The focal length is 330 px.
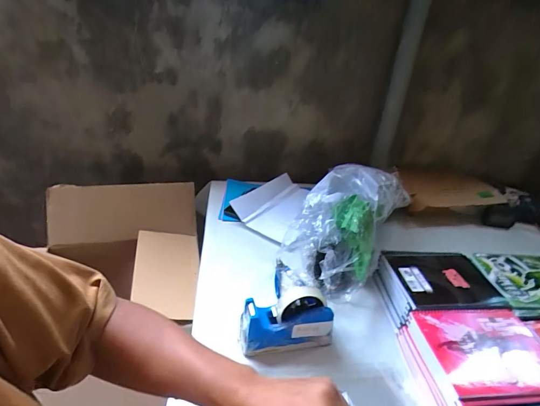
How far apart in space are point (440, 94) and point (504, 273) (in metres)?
0.697

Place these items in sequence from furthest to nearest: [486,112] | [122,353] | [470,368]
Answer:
[486,112] > [470,368] > [122,353]

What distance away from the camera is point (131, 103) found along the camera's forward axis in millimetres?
1019

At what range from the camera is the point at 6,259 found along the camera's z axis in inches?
9.77

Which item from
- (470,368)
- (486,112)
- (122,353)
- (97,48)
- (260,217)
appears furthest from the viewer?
(486,112)

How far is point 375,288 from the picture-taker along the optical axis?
0.722 meters

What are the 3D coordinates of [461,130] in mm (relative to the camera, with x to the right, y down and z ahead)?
(720, -272, 1236)

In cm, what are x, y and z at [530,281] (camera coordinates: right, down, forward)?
(53.9, 16.3, 68.2)

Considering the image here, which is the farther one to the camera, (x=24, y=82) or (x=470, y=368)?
(x=24, y=82)

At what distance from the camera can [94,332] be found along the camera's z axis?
306 millimetres

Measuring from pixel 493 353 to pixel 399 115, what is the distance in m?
0.850

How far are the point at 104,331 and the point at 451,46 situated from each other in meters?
1.214

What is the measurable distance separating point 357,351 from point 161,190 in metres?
0.675

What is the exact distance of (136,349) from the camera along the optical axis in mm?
303

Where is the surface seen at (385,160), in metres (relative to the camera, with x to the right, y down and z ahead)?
(0.439, -0.163, 1.248)

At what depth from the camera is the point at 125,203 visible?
0.959 m

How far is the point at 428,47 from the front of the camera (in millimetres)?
1036

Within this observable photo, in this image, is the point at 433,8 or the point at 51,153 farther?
the point at 51,153

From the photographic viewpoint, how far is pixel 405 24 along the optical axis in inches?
38.77

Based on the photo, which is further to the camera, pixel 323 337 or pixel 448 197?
pixel 448 197

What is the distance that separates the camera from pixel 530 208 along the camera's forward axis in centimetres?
103.6

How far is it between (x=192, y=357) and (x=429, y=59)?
3.732ft

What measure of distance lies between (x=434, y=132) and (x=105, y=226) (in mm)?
1153
